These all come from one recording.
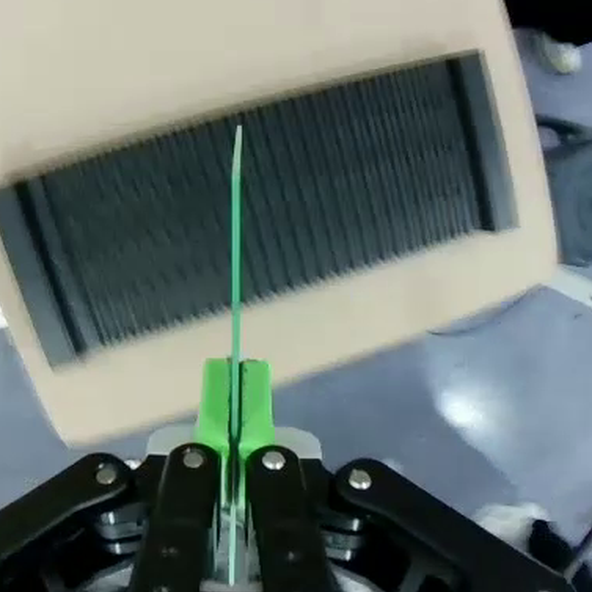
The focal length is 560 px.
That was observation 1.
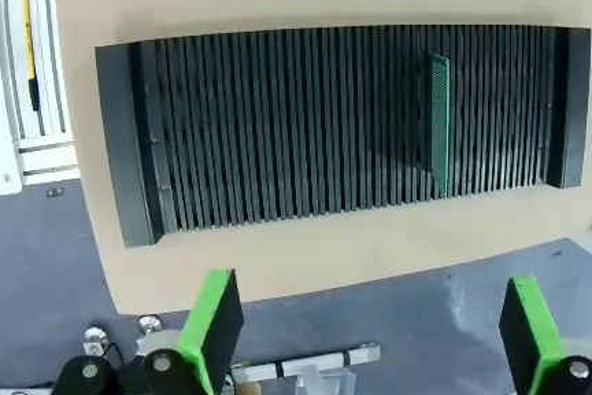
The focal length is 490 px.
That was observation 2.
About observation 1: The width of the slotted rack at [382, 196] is 174mm.
